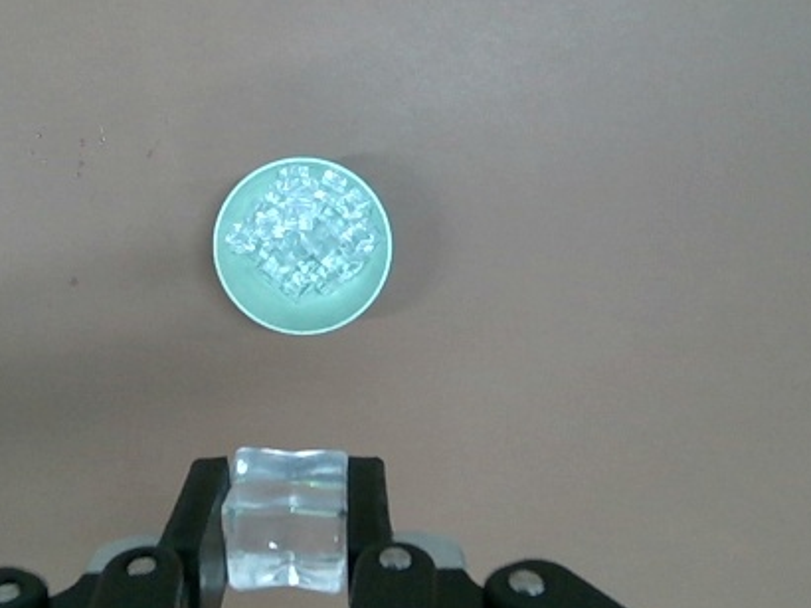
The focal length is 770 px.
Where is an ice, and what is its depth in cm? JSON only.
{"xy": [285, 500], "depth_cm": 14.6}
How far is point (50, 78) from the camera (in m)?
0.617
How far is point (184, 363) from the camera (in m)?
0.641
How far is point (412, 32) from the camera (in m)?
0.606
